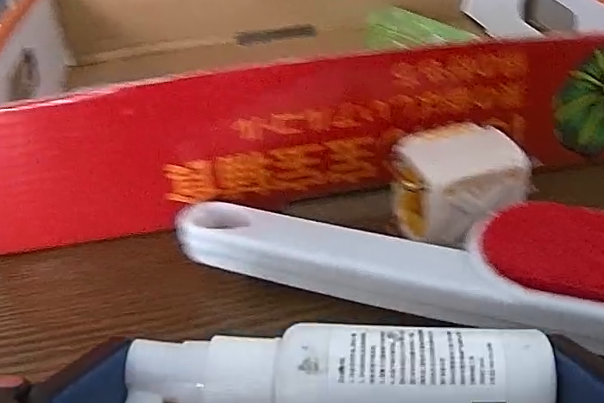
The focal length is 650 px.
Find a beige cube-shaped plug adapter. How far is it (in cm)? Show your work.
Location: (461, 180)
Opposite edges: (391, 185), (531, 185)
Span in the image = 531 − 391 = 140 px
Physical span ≈ 5.4 cm
Distance = focal length × physical span ÷ span in the image = 650 × 5.4 ÷ 140 = 25.1 cm
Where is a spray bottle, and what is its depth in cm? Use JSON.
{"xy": [370, 387], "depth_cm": 12.4}
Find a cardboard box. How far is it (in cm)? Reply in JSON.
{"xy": [310, 137], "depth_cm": 25.9}
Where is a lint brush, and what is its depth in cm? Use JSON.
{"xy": [517, 280], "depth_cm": 20.1}
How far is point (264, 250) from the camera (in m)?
0.228
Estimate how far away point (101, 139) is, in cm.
23.7
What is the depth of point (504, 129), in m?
0.280
